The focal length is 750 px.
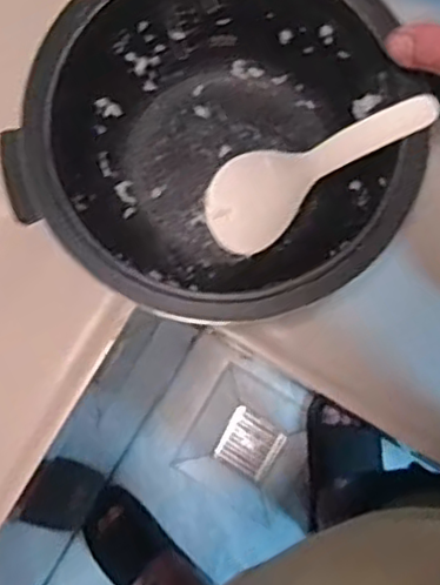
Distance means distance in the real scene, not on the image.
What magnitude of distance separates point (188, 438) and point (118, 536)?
20.2cm

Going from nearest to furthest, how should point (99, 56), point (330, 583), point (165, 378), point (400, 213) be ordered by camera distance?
point (330, 583)
point (400, 213)
point (99, 56)
point (165, 378)

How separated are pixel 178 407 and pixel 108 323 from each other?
85.2cm

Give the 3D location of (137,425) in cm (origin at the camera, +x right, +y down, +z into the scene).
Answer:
(-15.0, 23.6, 138.9)

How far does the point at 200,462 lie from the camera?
138.4 cm

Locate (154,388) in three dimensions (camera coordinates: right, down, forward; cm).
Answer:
(-11.9, 17.1, 139.8)

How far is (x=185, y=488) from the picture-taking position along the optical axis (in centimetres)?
137.5

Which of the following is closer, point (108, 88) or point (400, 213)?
point (400, 213)

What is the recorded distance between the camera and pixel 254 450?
1.385 m

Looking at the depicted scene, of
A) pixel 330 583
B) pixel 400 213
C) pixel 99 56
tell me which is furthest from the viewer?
pixel 99 56

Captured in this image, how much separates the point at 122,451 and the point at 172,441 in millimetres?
89

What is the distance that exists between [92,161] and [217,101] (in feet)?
0.340

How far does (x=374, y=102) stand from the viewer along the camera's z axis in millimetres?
502

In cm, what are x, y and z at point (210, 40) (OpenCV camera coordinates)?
(-0.7, -18.7, 54.2)

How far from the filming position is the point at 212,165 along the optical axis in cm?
55.4

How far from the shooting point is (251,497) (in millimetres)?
1375

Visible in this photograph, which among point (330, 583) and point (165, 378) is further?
point (165, 378)

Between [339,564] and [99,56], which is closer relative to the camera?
[339,564]

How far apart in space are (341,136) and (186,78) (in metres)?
0.149

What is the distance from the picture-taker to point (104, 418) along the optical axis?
4.533 ft

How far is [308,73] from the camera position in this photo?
542mm

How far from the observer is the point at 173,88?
21.79 inches

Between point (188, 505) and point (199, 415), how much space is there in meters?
0.156
